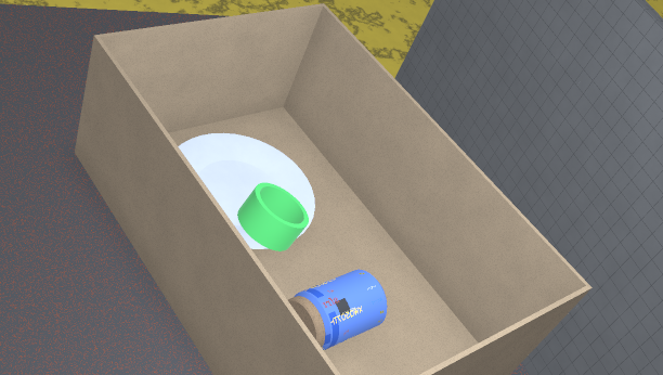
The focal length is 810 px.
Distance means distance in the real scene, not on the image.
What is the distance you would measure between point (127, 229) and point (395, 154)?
0.42 m

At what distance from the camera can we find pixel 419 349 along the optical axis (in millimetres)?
1161

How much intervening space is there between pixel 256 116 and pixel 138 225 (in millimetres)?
376

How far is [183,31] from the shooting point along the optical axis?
1.14 m

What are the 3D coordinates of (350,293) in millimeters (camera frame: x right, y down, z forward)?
(25, 141, 1077)

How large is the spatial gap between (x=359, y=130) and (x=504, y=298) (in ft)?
1.15

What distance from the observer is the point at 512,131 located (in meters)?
1.57

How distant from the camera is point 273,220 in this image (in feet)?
3.68

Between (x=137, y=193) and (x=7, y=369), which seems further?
(x=137, y=193)

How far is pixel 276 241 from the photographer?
3.735 ft

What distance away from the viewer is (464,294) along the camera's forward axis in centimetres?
120.7

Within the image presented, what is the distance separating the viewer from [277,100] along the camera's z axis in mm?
1410

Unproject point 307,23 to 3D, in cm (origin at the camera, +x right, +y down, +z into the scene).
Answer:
(-3.9, -26.3, 129.9)

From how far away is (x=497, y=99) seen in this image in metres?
1.60

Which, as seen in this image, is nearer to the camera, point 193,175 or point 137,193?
point 193,175

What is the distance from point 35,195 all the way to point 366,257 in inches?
19.65
